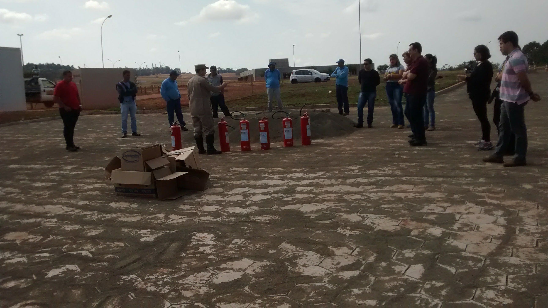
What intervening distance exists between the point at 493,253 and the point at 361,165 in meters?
3.84

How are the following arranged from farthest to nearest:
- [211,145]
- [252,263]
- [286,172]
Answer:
[211,145] → [286,172] → [252,263]

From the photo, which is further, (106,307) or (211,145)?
(211,145)

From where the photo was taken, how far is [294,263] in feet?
12.3

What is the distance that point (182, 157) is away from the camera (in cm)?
670

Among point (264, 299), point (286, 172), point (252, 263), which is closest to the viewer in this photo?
point (264, 299)

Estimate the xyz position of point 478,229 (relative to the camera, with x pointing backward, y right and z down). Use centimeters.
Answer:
(-428, 187, 69)

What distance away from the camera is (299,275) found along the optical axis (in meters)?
3.52

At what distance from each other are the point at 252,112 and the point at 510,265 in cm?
1630

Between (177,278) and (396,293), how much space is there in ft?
5.34

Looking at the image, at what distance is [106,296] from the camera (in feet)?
11.0

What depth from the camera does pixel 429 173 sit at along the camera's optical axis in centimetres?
658

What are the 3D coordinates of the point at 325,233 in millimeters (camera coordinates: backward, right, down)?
(-4395, 480, 747)

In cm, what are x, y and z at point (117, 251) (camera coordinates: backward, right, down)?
(-425, -143, 88)

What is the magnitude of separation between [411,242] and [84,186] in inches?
199

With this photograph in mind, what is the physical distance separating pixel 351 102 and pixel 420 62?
494 inches

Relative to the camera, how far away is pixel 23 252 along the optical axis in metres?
4.36

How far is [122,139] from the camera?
41.5ft

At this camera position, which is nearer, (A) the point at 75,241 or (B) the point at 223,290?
(B) the point at 223,290

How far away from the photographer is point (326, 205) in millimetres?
5336

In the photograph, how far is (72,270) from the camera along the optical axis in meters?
3.87

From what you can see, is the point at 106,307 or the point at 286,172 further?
the point at 286,172

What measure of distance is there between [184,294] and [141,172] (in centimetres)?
305
